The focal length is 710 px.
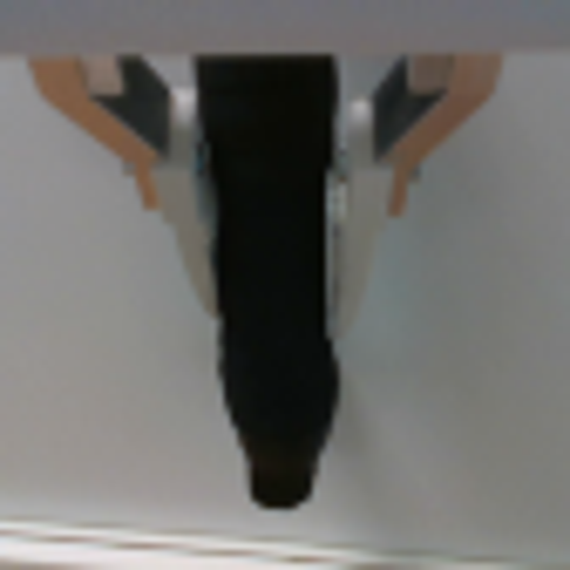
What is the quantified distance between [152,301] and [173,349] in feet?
0.068

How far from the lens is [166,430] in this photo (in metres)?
0.277

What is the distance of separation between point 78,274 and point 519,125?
0.151 m

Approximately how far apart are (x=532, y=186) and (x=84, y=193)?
5.67 inches

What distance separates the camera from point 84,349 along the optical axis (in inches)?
10.17

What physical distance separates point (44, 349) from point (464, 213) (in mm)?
155

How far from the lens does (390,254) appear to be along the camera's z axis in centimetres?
24.4

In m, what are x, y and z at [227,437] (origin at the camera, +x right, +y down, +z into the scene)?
(-0.025, 0.059, 0.278)

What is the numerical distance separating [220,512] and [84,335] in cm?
9.9

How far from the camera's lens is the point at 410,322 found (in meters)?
0.257

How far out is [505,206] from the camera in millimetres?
236

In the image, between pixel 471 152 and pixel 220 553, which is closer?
pixel 471 152

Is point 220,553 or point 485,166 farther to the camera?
point 220,553

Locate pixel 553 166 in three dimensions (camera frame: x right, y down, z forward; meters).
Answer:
(0.083, -0.038, 0.230)

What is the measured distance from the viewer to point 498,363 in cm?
26.6

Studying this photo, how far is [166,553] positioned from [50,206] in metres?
0.157

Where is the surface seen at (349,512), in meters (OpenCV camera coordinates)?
(0.024, 0.094, 0.298)

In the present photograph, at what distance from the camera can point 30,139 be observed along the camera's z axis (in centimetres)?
21.8

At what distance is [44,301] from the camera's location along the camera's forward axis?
0.248m

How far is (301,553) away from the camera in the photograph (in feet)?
0.994

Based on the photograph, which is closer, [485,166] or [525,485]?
[485,166]
